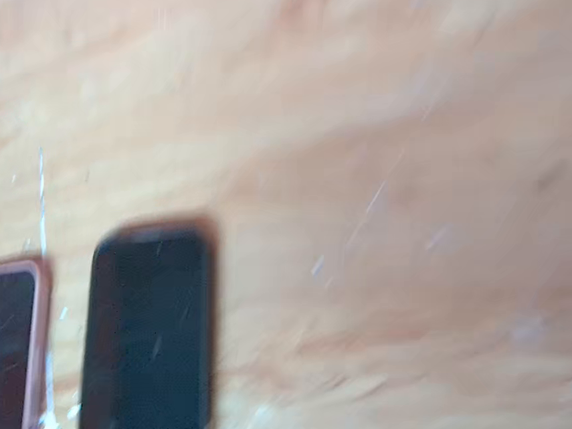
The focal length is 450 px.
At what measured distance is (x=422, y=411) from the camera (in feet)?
0.647

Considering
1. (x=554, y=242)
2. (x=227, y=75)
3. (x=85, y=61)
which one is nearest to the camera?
(x=554, y=242)

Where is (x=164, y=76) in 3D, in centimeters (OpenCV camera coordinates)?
(-8.1, -8.5, 28.4)

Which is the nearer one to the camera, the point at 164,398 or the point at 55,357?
the point at 164,398

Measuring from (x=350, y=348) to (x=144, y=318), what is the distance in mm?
104

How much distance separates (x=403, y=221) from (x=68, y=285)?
0.192 m

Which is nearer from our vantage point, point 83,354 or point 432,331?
point 432,331

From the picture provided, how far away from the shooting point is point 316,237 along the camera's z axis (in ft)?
0.750

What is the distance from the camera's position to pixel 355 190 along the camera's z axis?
0.754ft

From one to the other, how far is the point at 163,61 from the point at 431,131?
0.168 meters

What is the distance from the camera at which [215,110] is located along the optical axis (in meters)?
0.266

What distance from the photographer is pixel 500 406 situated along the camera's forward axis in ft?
0.631

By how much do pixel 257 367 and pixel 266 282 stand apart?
3.8 centimetres

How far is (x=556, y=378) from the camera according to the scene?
0.191m

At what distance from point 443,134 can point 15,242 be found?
266 mm

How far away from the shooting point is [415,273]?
21.3 cm

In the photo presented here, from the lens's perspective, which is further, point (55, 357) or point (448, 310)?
point (55, 357)

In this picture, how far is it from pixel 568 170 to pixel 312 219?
10.2 cm

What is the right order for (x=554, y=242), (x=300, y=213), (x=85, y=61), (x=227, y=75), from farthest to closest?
(x=85, y=61)
(x=227, y=75)
(x=300, y=213)
(x=554, y=242)

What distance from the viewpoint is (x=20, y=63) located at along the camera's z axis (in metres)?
0.331

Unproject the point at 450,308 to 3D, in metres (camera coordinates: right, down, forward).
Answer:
(0.064, 0.036, 0.206)

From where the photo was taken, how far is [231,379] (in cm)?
21.9

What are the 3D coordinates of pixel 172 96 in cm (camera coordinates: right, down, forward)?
(-7.3, -7.1, 27.8)
